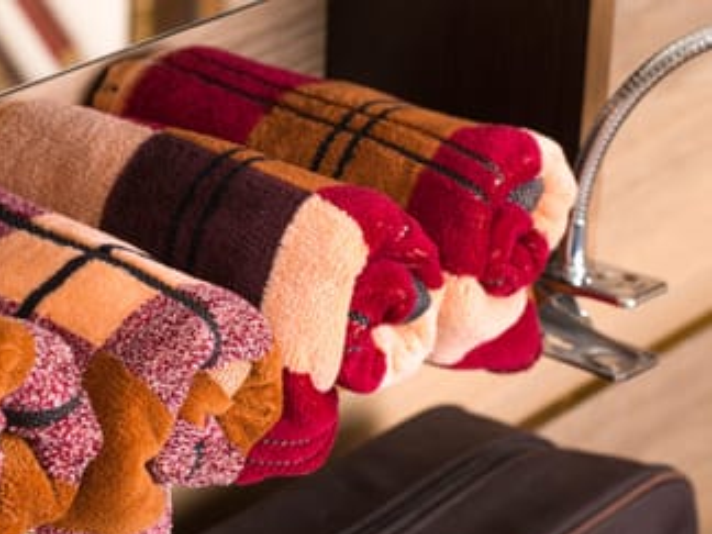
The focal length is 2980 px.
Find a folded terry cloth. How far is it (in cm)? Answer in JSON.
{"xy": [99, 308], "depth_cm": 141.9}
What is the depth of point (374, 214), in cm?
151.1
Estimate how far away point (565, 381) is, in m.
2.395
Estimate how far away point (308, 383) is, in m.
1.503
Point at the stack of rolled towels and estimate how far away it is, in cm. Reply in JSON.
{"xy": [119, 326], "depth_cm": 141.4}
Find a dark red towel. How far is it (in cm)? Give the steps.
Pixel: (392, 157)
Endpoints: (115, 64), (541, 262)
Span in the image = sqrt((541 - 115)^2 + (262 - 64)^2) = 470 px
Physical span ≈ 25.5 cm
Distance = focal length * physical span / span in the image = 2980 * 25.5 / 470 = 161.7 cm
